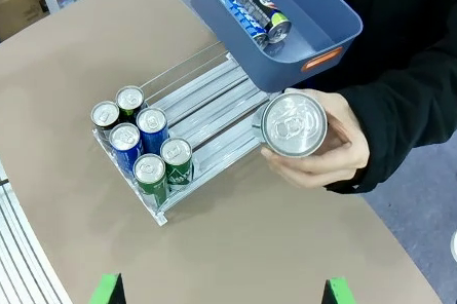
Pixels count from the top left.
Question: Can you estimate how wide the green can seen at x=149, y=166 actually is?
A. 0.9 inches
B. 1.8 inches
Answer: B

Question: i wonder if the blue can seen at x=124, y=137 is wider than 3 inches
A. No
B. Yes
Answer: A

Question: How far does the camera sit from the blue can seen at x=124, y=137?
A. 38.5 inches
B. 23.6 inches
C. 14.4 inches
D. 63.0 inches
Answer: B

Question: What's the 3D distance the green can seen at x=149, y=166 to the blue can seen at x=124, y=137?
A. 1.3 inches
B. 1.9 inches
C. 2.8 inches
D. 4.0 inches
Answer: C

